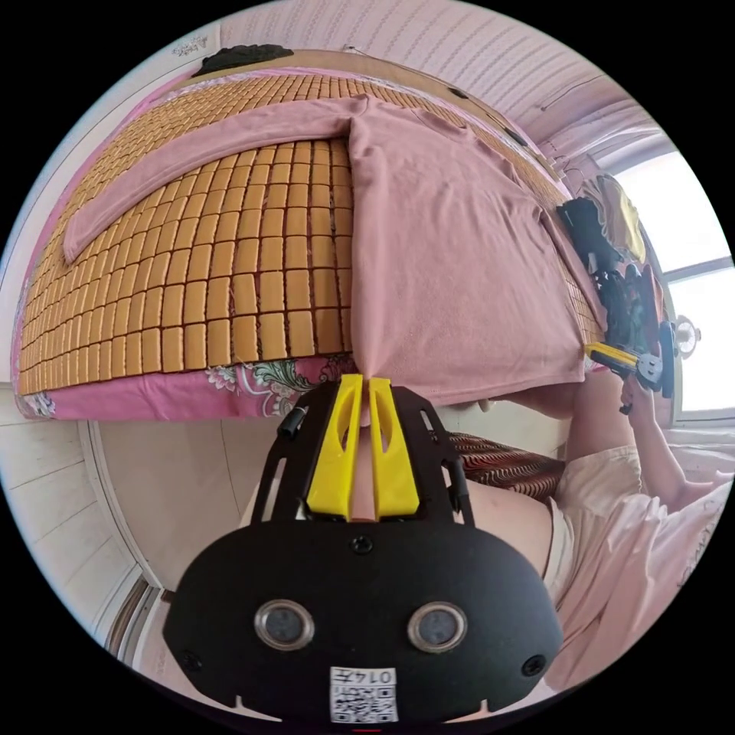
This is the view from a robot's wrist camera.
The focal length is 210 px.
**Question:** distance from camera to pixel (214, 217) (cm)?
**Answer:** I'd estimate 15.9 centimeters.

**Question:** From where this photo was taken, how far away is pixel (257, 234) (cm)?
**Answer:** Somewhere near 17.6 centimeters.

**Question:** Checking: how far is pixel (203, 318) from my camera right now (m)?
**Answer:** Depth: 0.159 meters.

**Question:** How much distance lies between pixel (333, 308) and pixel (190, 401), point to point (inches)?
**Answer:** It comes to 6.8 inches.

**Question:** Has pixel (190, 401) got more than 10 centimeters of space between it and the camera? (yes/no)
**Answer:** Yes.

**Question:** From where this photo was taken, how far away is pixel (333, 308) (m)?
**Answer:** Roughly 0.197 meters from the viewpoint.

